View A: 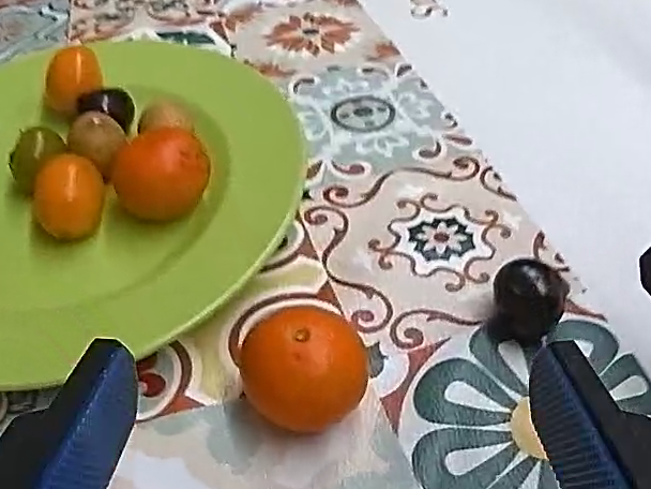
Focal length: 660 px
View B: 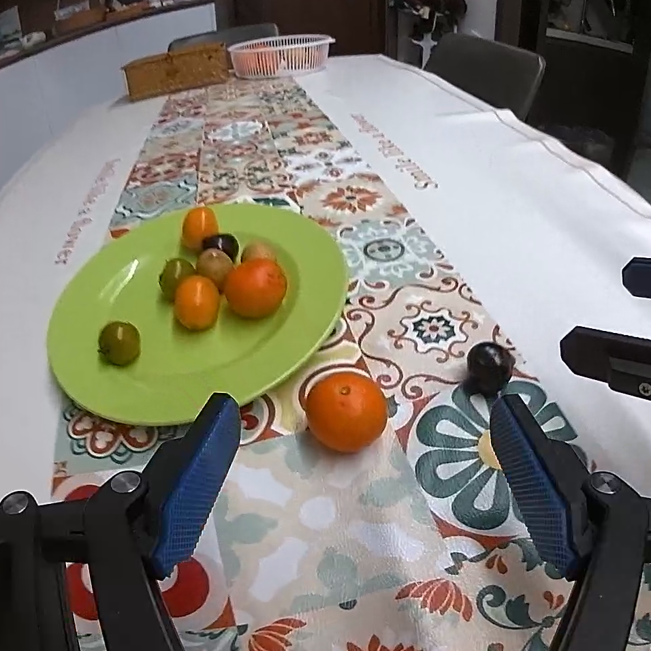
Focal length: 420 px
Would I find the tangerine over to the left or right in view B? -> left
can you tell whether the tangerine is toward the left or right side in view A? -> left
